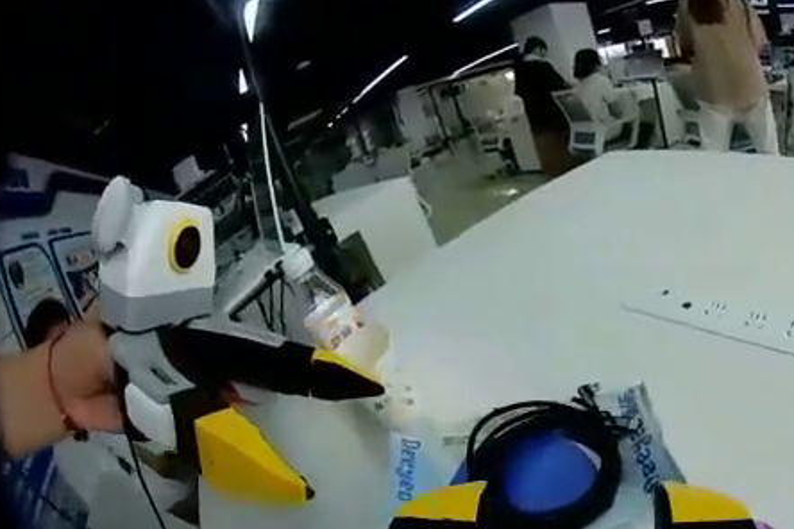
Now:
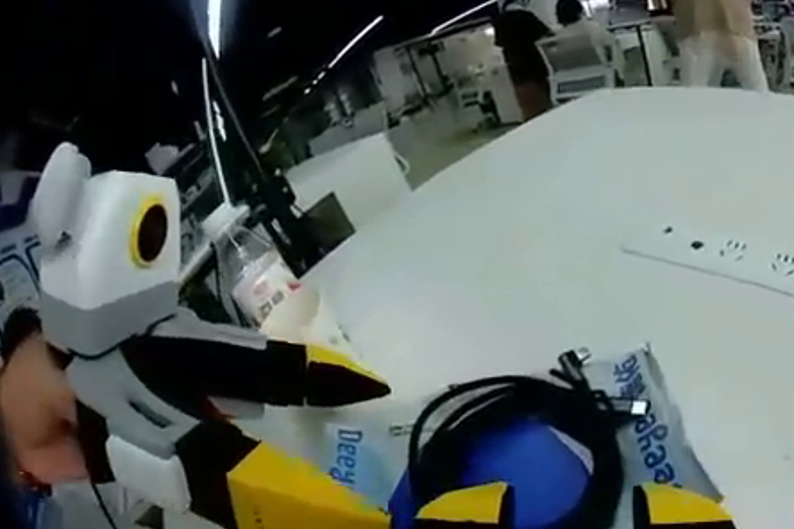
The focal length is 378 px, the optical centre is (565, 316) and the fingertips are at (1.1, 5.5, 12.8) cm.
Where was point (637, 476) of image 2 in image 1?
[630, 471]
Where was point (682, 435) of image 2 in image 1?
[661, 440]
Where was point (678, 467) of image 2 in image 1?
[658, 462]
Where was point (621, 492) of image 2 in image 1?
[619, 483]
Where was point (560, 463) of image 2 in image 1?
[576, 463]
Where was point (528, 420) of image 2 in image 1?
[553, 434]
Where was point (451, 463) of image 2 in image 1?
[493, 465]
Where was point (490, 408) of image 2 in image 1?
[525, 424]
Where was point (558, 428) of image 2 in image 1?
[576, 439]
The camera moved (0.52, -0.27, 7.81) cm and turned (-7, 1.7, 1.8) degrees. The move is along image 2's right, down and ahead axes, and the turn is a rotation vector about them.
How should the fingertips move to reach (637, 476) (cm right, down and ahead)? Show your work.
Match in image 1: (630, 471)
Lens distortion: small
With the camera's turn undone = (630, 471) rotated by (7, -1.7, -1.8) degrees = (620, 417)
Disparity in y = 417 - 476 = -59 px
Pixels from centre = 417 - 316 = 101 px
Depth = (focal length · move down - pixels from centre · move ahead) / disparity = (378 · (-0.27) - 101 · 7.81) / (-59) = (-102.06 - 788.81) / (-59) = -890.87 / (-59) = 15.1 cm
Right of the camera ≈ 3.1 cm
Down from the camera ≈ 6.9 cm
Offset = (right, down, depth) - fingertips = (3.1, 6.9, 15.1) - (1.1, 5.5, 12.8) = (2.0, 1.4, 2.3) cm
Between the fingers? no
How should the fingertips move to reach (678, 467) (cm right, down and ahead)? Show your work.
Match in image 1: (658, 462)
Lens distortion: large, but it mostly cancels out here
With the camera's turn undone = (658, 462) rotated by (7, -1.7, -1.8) degrees = (647, 408)
Disparity in y = 408 - 467 = -59 px
Pixels from centre = 408 - 316 = 92 px
Depth = (focal length · move down - pixels from centre · move ahead) / disparity = (378 · (-0.27) - 92 · 7.81) / (-59) = (-102.06 - 718.52) / (-59) = -820.58 / (-59) = 13.9 cm
Right of the camera ≈ 4.6 cm
Down from the camera ≈ 6.1 cm
Offset = (right, down, depth) - fingertips = (4.6, 6.1, 13.9) - (1.1, 5.5, 12.8) = (3.5, 0.6, 1.1) cm
Between the fingers? maybe
